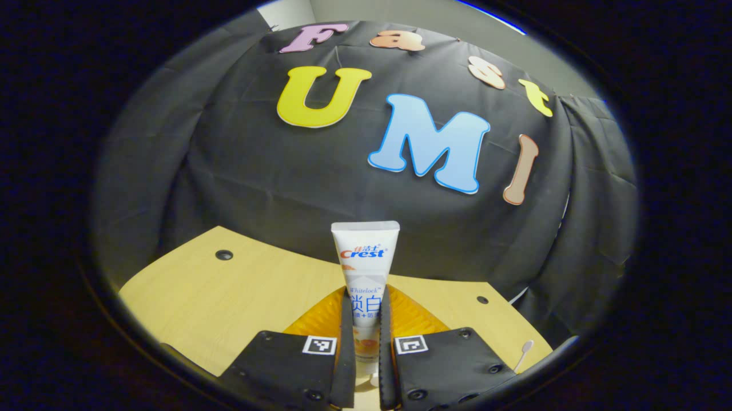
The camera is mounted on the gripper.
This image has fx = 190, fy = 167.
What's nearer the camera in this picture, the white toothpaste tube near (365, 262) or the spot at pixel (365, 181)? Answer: the white toothpaste tube near (365, 262)
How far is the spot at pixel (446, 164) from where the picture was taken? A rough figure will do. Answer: 51 centimetres
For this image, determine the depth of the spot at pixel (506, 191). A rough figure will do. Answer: 53 centimetres
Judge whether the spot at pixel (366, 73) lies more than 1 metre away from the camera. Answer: no
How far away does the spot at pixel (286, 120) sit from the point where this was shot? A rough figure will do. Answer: 47 centimetres
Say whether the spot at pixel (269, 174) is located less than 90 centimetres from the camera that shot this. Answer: yes
